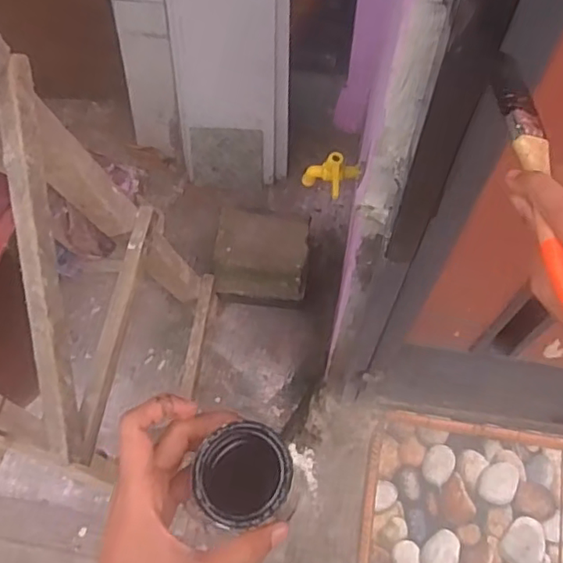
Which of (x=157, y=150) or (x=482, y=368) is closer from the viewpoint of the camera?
(x=482, y=368)

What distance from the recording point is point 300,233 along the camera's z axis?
1498 mm

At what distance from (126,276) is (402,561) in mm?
845

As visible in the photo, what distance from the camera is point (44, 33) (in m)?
1.603

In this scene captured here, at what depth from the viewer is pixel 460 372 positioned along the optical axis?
1.319 m

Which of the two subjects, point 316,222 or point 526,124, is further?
point 316,222

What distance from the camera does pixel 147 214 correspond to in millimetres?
1098

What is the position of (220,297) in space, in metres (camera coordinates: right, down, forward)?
(-0.163, 0.038, 1.625)

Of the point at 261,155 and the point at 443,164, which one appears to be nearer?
the point at 443,164

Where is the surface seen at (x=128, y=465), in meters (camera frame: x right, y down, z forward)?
(-0.085, 0.102, 0.348)

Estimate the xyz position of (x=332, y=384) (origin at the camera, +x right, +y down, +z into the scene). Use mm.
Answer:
(119, 234, 1389)

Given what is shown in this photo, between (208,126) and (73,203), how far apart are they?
72.2 centimetres

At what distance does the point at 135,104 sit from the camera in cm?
167.8

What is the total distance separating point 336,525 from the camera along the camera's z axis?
4.478 ft

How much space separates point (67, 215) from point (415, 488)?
36.71 inches

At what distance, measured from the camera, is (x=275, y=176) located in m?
1.726

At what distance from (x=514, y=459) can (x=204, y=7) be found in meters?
1.275

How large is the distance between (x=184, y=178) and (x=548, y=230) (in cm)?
158.9

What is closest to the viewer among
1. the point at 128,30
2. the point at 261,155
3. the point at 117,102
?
the point at 128,30

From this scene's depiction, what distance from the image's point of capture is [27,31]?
156.3 cm

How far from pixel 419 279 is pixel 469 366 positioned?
26.43 inches

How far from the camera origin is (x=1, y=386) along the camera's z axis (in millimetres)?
1276

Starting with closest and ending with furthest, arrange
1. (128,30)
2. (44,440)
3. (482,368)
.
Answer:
(44,440) → (482,368) → (128,30)
